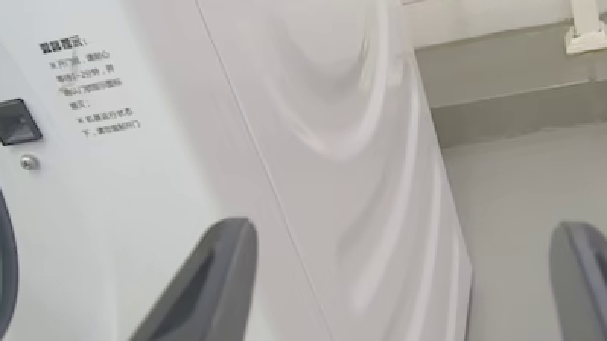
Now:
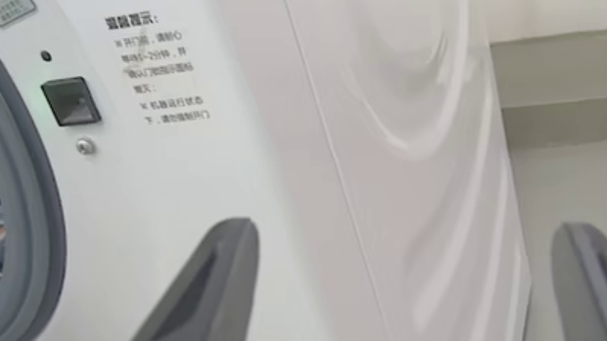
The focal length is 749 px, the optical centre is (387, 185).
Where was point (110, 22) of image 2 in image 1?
[43, 46]
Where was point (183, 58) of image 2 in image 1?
[112, 75]
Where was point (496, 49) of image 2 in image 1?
[423, 53]
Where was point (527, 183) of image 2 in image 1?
[462, 177]
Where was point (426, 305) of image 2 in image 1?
[363, 291]
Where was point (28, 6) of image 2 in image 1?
out of view
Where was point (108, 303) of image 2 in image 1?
[61, 310]
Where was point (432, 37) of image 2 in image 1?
[354, 43]
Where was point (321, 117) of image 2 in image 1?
[246, 122]
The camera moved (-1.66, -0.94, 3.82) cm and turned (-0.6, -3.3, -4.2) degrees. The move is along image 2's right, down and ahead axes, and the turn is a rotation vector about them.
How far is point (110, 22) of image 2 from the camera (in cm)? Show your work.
In image 1: (43, 46)
Lens distortion: small
Without the rotation = (43, 46) rotated by (0.6, 3.3, 4.2) degrees = (104, 19)
Parallax in x = 104 - 110 = -6 px, too small to triangulate
Depth by eye ≈ 28.5 cm
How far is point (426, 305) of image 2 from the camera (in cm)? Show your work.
In image 1: (363, 291)
Lens distortion: small
Without the rotation = (363, 291) rotated by (0.6, 3.3, 4.2) degrees = (399, 283)
Parallax in x = 399 - 426 = -27 px
Pixels from centre = 399 - 387 = 12 px
Depth = (focal length * move right - pixels from centre * move ahead) / parallax = (749 * (-1.66) - 12 * 3.82) / (-27) = (-1243.34 - 45.84) / (-27) = -1289.18 / (-27) = 47.7 cm
